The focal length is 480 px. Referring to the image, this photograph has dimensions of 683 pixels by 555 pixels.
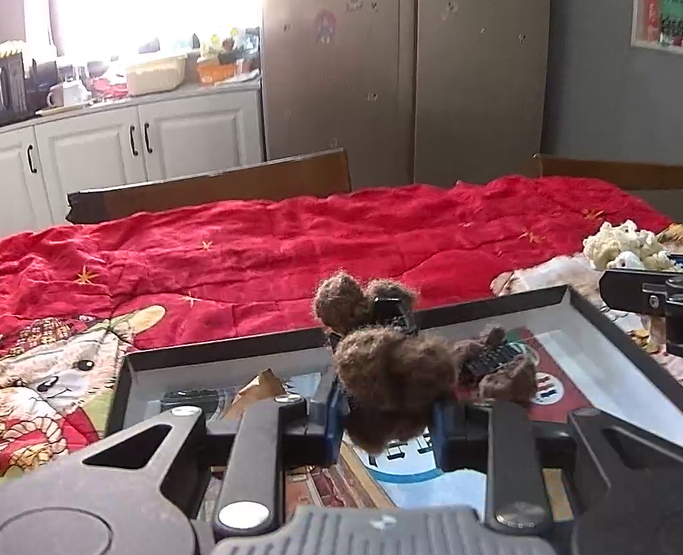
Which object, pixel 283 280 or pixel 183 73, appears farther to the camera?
pixel 183 73

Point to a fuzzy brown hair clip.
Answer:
[390,369]

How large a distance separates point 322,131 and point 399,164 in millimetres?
263

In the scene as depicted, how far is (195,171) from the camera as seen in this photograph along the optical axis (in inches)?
66.09

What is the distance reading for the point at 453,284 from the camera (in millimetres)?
407

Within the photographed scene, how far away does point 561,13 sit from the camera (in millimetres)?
1281

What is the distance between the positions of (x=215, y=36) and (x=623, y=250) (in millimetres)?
1864

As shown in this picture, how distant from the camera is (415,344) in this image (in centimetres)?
12.5

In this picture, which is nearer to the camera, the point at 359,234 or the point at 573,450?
the point at 573,450

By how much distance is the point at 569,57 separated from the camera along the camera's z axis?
1305mm

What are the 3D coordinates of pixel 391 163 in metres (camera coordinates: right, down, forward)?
(0.151, -0.352, 1.429)

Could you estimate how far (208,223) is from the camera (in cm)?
52.6

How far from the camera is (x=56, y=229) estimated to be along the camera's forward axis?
511 mm

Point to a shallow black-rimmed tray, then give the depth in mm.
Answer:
(632, 349), 267 mm

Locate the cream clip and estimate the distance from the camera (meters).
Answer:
(625, 244), 0.199 meters

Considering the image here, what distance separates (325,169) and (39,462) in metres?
0.588

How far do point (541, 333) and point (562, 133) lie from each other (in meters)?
1.365

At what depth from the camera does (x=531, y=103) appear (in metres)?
1.410

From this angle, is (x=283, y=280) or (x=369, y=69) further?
(x=369, y=69)

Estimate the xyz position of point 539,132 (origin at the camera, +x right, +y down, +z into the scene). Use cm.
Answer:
(66.1, -49.1, 144.9)
